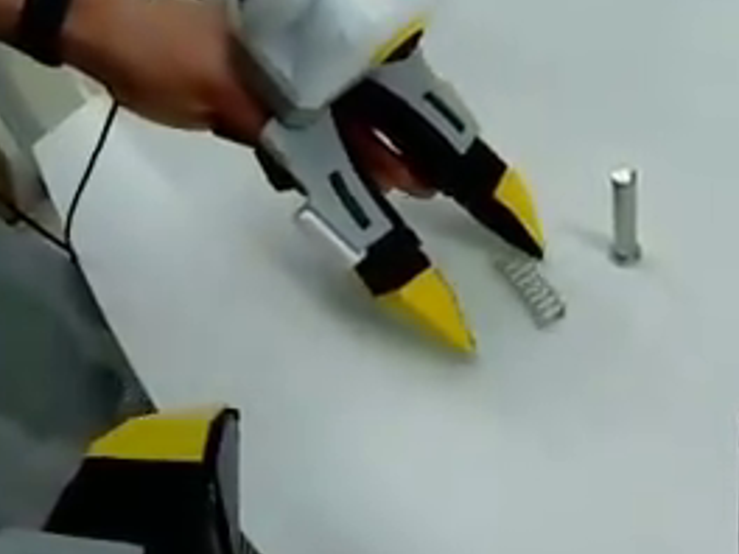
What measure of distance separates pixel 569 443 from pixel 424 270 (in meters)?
0.098

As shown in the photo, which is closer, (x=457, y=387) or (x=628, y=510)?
(x=628, y=510)

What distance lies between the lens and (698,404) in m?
0.224

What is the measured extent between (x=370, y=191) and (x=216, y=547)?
0.619 ft

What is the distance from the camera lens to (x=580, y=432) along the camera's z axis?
0.783 feet

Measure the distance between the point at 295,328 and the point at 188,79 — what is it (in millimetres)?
146

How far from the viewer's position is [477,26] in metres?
0.480

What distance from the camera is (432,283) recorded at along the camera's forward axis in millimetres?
258

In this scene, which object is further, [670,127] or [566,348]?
[670,127]

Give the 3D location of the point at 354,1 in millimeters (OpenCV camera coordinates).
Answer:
(-7, -91, 183)

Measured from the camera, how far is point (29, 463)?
11.37 inches

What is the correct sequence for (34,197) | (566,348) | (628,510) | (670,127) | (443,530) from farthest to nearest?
(34,197)
(670,127)
(566,348)
(443,530)
(628,510)

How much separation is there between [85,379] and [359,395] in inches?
8.11

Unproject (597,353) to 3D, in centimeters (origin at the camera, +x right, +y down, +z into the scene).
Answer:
(10.3, 3.8, 25.8)

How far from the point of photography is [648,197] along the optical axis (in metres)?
0.303

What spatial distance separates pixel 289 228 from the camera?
383mm

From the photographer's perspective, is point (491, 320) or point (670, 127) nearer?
point (491, 320)

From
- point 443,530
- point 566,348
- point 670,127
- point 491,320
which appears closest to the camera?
point 443,530

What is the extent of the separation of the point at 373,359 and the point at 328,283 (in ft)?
0.201

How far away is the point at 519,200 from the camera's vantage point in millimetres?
282

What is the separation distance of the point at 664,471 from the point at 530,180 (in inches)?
7.57

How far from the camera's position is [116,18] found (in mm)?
239

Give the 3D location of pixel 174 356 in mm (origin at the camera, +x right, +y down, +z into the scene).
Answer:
(-117, 51, 342)
